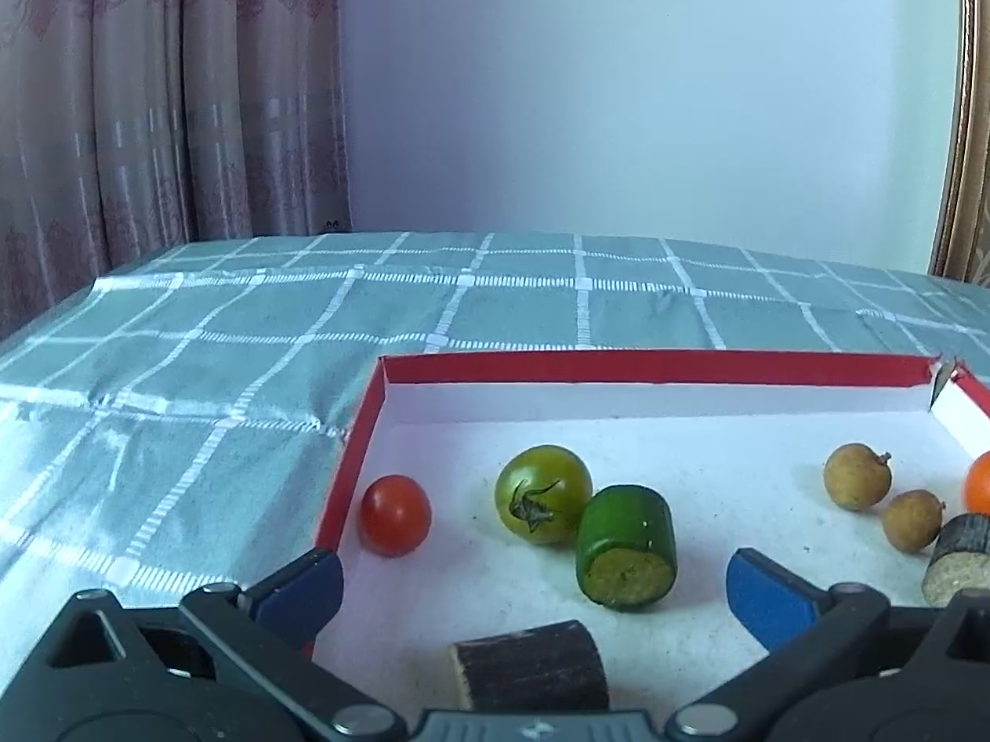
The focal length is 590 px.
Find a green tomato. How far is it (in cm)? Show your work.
Location: (543, 493)
Opposite edges: (522, 538), (560, 446)
Apparent span = √((560 - 522)² + (538 - 446)²) = 100 px
Actual span ≈ 3.4 cm
Depth = focal length × actual span / apparent span = 590 × 3.4 / 100 = 20.1 cm
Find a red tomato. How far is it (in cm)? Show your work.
Location: (394, 516)
Opposite edges: (394, 475), (394, 558)
Apparent span = 558 - 475 = 83 px
Actual span ≈ 3.0 cm
Depth = focal length × actual span / apparent span = 590 × 3.0 / 83 = 21.3 cm
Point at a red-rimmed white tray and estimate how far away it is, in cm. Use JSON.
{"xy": [655, 367], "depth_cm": 27.9}
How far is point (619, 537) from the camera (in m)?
0.172
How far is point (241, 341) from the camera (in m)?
0.355
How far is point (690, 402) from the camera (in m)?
0.284
